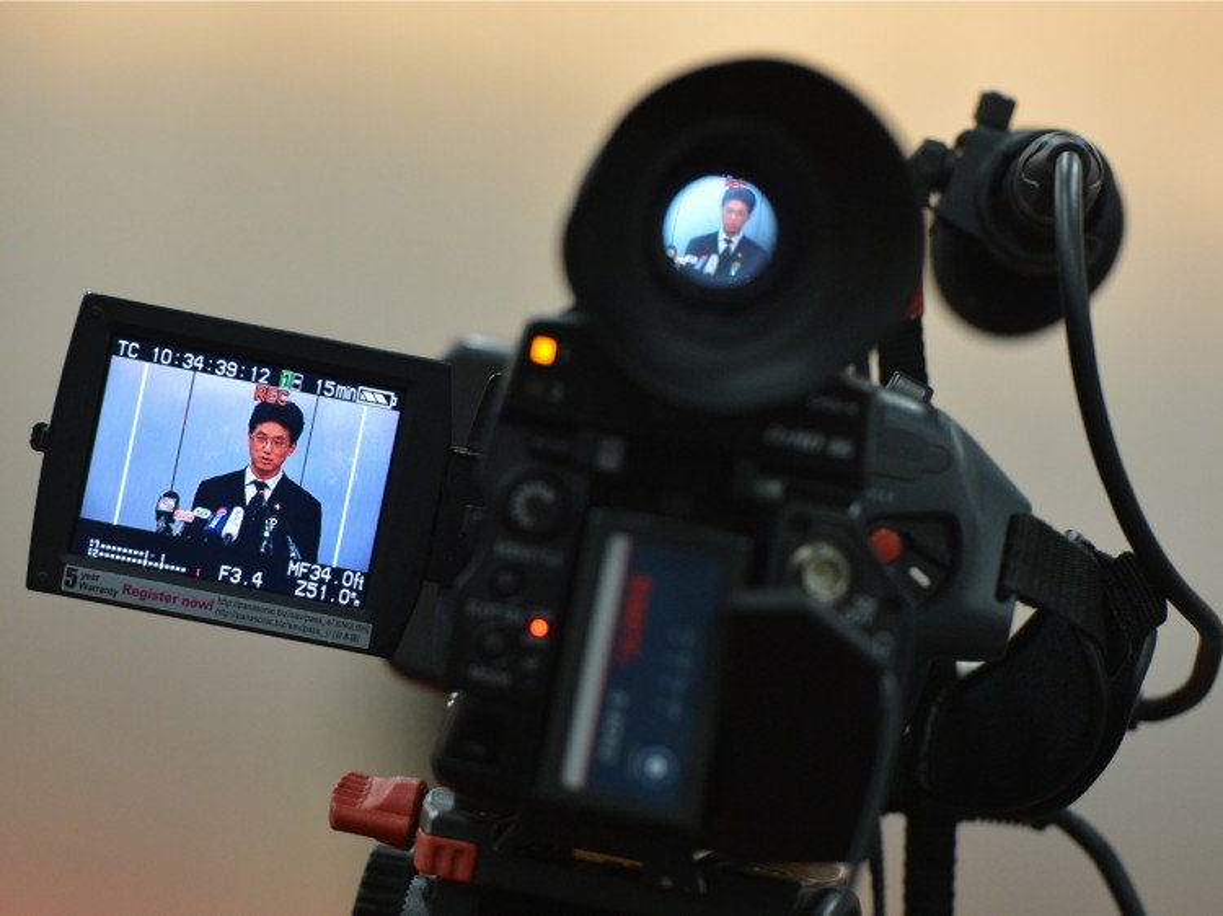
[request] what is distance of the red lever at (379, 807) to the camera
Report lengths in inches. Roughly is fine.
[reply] About 20 in
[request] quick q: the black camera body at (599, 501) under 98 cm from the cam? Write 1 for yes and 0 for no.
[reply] 1
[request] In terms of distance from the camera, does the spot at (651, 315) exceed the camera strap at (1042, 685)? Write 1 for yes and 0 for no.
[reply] 0
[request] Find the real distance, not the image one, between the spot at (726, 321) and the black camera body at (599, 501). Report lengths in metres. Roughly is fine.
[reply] About 0.05 m
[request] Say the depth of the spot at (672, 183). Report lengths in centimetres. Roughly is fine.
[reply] About 43 cm
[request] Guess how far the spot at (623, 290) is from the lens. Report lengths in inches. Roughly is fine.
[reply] About 17 in
